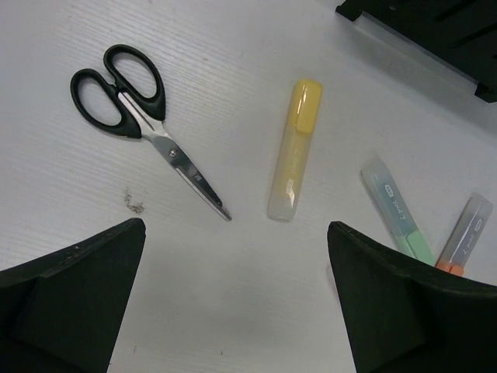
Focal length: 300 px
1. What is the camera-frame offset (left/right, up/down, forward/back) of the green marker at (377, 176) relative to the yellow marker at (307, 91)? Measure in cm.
right 7 centimetres, down 7 centimetres and forward 2 centimetres
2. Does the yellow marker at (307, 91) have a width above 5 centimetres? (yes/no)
no
